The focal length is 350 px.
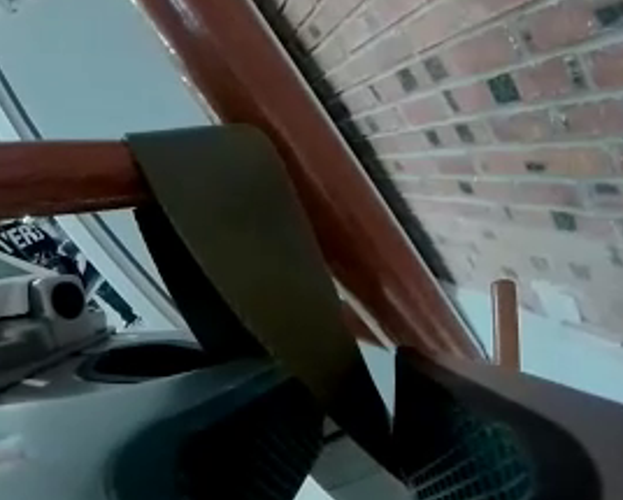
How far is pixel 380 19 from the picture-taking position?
1.523ft

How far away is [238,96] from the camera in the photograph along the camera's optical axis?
0.326ft

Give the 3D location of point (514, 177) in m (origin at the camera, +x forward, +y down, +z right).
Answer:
(0.483, -0.106, 0.318)

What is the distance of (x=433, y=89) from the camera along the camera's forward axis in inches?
19.22

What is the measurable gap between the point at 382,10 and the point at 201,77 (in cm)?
48.3

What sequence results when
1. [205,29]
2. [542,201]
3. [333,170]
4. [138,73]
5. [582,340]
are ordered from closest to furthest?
[205,29], [333,170], [542,201], [138,73], [582,340]

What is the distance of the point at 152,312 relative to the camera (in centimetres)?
63.7

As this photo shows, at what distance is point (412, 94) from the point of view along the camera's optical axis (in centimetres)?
53.9

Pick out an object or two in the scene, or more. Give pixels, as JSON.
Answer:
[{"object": "peg", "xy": [8, 177]}]

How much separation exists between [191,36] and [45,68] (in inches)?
25.93

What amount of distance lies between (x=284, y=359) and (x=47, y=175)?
0.268 ft

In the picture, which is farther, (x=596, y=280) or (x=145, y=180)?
(x=596, y=280)

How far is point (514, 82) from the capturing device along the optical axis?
358mm

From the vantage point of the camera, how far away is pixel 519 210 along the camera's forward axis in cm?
53.0

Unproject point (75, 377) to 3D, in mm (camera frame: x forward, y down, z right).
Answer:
(119, 49, -87)

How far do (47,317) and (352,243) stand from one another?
0.138 m

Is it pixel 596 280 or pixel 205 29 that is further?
pixel 596 280

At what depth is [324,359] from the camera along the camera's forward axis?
102 millimetres
